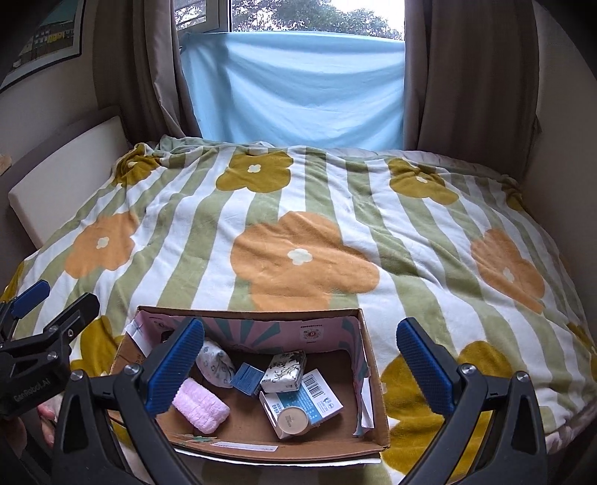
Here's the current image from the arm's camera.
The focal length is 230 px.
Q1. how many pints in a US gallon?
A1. 8 pints

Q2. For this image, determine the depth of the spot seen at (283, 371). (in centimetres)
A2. Approximately 24.4 centimetres.

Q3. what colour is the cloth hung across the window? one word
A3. Blue

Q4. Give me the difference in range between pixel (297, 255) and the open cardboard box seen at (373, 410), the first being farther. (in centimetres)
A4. 23.4 centimetres more distance.

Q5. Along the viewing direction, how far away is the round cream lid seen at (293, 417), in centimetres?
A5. Roughly 20.9 centimetres.

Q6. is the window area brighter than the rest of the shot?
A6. Yes, daylight makes the top of the window much brighter than the rest of the room.

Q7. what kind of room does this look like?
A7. It looks like a bedroom, with a bed in front of a window.

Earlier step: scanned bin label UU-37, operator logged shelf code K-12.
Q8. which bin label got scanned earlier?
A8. The scanned bin label was UU-37.

